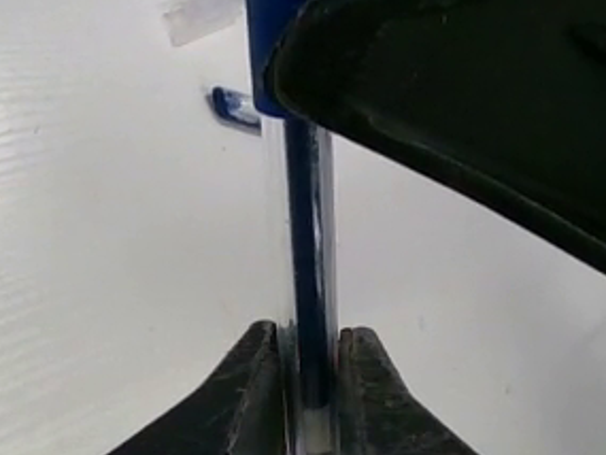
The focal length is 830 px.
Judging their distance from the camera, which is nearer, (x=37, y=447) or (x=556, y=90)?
(x=556, y=90)

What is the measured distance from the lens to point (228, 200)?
0.342 m

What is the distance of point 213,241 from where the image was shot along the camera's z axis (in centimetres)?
33.0

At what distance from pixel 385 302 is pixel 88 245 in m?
0.157

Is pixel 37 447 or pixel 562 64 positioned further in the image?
pixel 37 447

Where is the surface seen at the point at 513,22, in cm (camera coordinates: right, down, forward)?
(2.4, -2.4, 9.5)

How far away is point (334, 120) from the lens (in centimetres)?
10.0

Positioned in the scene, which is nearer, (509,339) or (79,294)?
(79,294)

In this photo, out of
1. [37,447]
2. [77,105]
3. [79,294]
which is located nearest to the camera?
[37,447]

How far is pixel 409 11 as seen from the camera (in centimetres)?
9.4

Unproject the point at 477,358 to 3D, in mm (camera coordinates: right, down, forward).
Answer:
(93, 69, 435)

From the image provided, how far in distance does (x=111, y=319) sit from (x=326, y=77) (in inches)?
8.17

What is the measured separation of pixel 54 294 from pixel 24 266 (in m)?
0.013

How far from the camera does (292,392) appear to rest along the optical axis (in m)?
0.125

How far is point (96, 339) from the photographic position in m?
0.281

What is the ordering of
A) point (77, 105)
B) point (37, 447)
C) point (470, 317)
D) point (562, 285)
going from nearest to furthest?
point (37, 447), point (77, 105), point (470, 317), point (562, 285)

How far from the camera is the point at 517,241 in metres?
0.503

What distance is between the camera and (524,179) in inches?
4.11

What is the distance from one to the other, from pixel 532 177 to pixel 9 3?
243 millimetres

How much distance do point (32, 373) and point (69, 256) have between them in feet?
0.137

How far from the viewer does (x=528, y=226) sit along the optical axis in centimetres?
10.6

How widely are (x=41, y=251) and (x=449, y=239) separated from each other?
24.0cm

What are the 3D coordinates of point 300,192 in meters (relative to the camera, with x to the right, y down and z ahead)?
(0.000, -0.004, 0.108)
